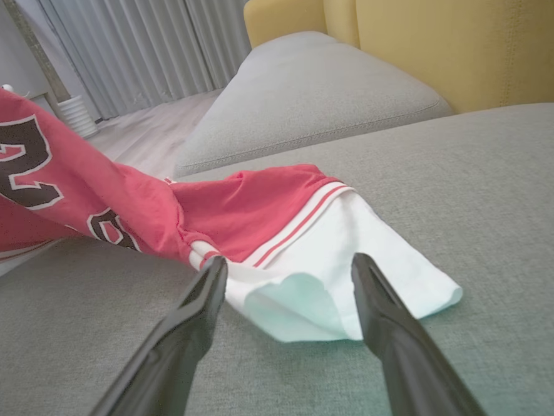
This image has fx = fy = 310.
I want to know how far the point at (69, 220) is from the camera. 21.2 cm
Out of the point at (71, 411) and the point at (215, 57), which one is the farther away? the point at (215, 57)
Guess how far the point at (156, 68) is from the lens. 349.0 cm
Please tell me the depth of the point at (230, 18) as seen from the camera. 324.1 cm
